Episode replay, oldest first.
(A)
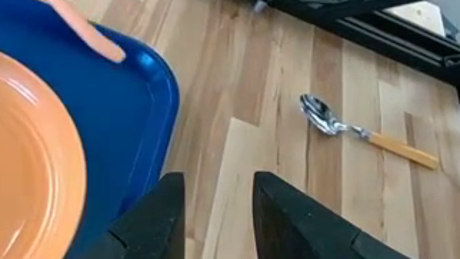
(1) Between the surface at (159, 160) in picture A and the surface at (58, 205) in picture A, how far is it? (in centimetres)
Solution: I'd say 9.9 cm.
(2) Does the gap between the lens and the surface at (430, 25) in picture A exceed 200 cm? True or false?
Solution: False
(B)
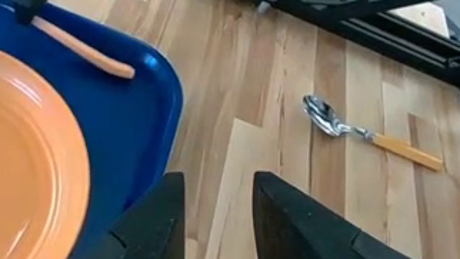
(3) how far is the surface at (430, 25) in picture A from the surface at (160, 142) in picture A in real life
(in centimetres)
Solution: My estimate is 52.6 cm.
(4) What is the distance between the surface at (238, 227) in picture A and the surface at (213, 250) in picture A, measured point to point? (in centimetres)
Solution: Close to 3.5 cm.
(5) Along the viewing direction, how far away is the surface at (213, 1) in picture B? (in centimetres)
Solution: About 58.5 cm from the camera.
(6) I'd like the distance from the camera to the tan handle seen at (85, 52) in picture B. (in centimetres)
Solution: About 43.8 cm from the camera.
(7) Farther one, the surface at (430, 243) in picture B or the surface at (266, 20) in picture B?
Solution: The surface at (266, 20) in picture B, I'd say.
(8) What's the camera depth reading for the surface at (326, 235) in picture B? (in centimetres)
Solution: Estimated at 7.6 cm.
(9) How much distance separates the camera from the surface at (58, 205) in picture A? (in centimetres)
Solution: The depth is 34.3 cm.
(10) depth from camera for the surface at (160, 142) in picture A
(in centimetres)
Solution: Around 41.8 cm.
